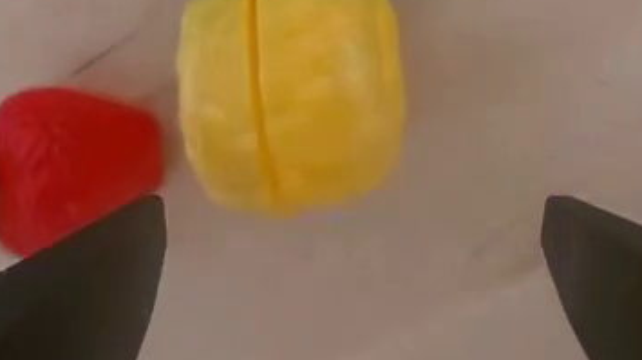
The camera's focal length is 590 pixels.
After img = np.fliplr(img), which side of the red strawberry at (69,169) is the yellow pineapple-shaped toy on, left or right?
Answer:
left
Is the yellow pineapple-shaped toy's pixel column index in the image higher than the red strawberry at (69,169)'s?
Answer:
yes
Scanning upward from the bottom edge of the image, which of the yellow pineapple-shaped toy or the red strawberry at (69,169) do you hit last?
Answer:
the yellow pineapple-shaped toy
